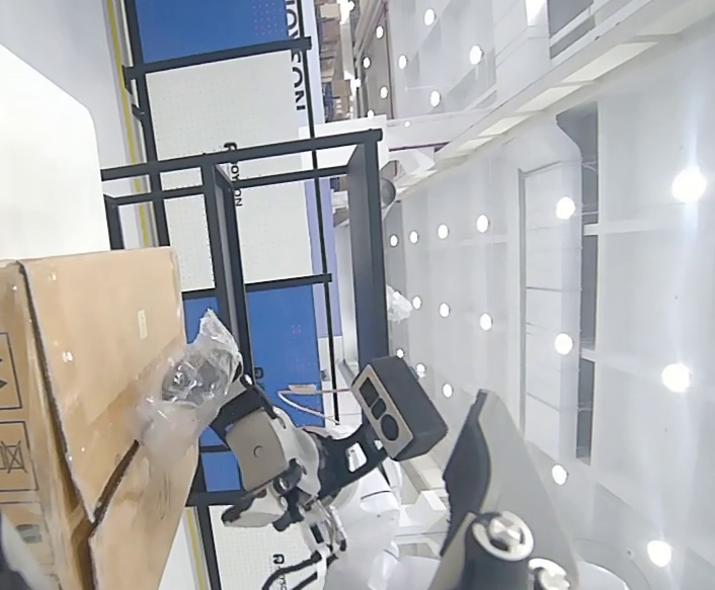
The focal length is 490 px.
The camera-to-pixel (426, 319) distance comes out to 6.8 m.
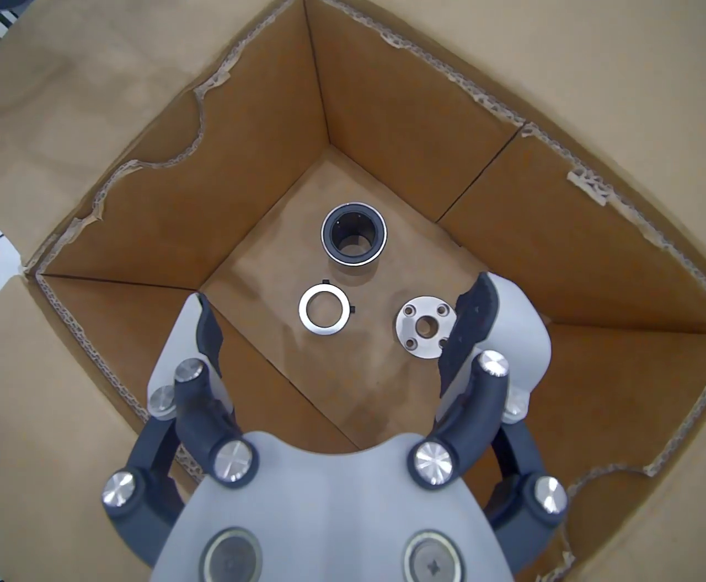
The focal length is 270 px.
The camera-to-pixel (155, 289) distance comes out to 0.2 m.
